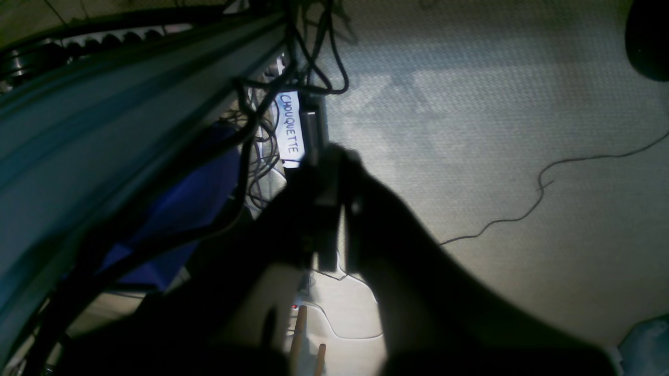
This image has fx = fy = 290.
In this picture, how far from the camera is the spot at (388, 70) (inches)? 19.6 inches.
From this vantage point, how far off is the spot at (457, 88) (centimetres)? 51.0 centimetres.
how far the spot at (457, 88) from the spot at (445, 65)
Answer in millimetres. 48 millimetres.
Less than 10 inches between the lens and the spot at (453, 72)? Nope.
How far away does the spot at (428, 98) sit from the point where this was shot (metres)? 0.522 metres.
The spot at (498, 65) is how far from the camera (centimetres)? 48.5 centimetres.
